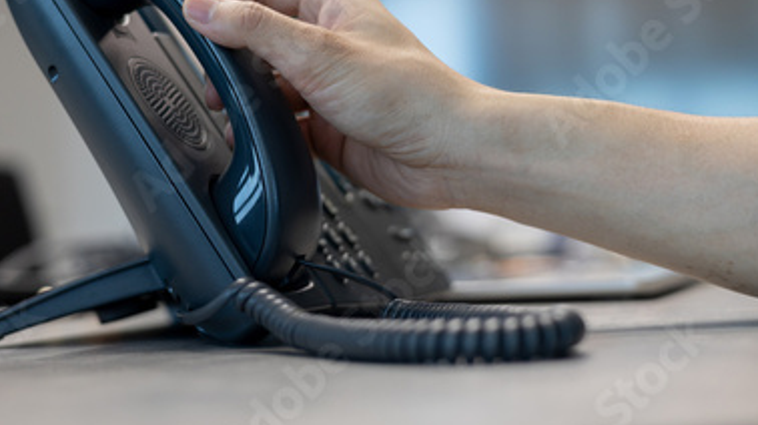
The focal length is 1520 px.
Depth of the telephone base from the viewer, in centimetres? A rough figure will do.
76 cm.

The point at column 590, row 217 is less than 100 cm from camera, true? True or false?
True.

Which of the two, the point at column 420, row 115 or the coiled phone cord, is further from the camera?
The point at column 420, row 115.

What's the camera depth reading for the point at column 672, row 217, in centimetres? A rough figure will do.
78 cm.

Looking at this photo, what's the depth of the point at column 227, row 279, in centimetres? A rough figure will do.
71 cm.

